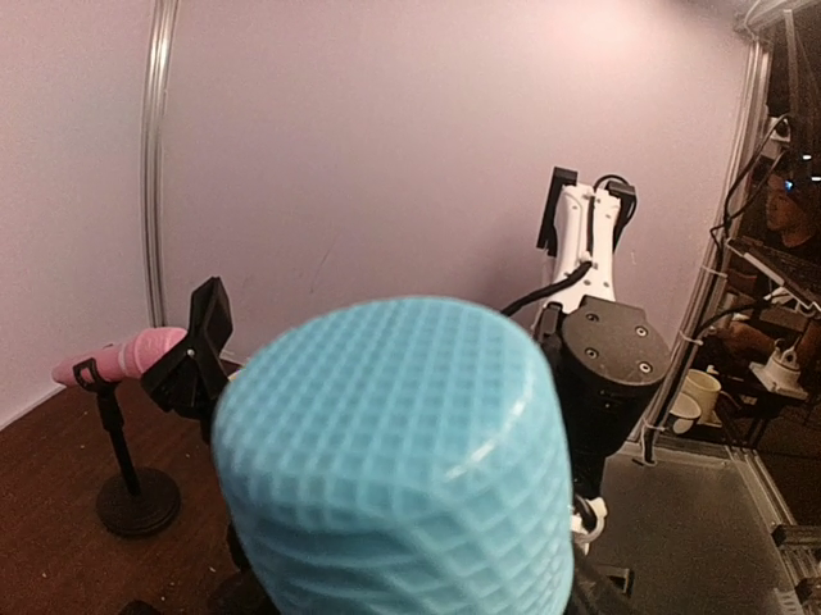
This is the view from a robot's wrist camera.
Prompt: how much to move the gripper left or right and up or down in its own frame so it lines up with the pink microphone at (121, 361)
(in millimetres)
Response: left: 262 mm / down: 74 mm

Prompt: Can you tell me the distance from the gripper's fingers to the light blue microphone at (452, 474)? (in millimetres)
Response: 62 mm

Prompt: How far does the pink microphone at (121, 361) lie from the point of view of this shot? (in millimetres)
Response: 310 mm

